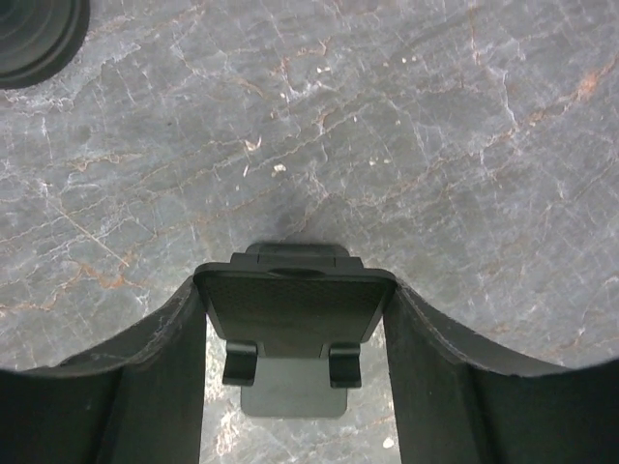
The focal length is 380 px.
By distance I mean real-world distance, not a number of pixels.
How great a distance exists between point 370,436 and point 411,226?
0.147 meters

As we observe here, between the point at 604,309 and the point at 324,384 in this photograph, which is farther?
the point at 604,309

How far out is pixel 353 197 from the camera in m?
0.262

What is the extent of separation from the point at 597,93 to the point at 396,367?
10.81 inches

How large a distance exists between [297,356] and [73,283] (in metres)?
0.168

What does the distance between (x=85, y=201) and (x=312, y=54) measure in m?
0.187

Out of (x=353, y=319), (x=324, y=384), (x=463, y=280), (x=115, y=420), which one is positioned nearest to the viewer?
(x=115, y=420)

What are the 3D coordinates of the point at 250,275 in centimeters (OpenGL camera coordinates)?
(-2.0, -1.5, -13.0)

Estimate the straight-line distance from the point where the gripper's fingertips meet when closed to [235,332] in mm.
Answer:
40

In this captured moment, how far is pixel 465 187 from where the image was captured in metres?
0.265

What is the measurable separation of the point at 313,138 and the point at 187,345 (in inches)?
7.58

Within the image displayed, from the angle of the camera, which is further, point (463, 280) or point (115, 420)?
point (463, 280)

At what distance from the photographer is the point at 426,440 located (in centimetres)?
9.1

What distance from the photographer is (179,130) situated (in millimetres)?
260

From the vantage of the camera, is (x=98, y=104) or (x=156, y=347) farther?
(x=98, y=104)

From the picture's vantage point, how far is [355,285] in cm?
13.4

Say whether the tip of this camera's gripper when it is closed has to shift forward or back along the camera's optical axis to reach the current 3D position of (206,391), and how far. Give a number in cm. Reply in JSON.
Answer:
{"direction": "back", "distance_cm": 3.2}

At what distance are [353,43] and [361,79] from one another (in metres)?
0.027

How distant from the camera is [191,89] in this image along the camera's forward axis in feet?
0.855

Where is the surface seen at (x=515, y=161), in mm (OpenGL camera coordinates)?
(147, 50, -267)

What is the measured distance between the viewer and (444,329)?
0.093 m

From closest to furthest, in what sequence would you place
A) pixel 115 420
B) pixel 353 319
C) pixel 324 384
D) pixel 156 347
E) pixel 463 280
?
pixel 115 420 → pixel 156 347 → pixel 353 319 → pixel 324 384 → pixel 463 280

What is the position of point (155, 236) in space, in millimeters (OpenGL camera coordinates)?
(-104, -2, -257)

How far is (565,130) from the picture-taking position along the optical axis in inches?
10.57

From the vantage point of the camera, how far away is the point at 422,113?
0.871ft

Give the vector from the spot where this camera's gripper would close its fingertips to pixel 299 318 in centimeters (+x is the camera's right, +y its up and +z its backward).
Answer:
(-0.2, -1.4, -0.6)

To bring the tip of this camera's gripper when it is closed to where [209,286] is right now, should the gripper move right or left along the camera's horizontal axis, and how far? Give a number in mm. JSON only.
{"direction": "left", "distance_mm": 33}
